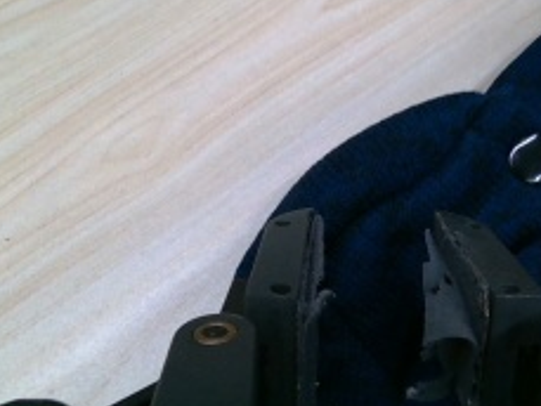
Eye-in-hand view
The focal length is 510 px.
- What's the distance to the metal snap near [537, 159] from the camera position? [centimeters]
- 11.0 centimeters.
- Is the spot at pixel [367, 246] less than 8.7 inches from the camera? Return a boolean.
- True
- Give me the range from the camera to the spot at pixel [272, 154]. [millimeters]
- 152 millimeters.
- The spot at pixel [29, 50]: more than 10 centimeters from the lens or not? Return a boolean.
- True
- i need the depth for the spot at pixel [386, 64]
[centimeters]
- 16.0 centimeters.
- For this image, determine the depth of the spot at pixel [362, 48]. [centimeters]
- 16.4 centimeters.
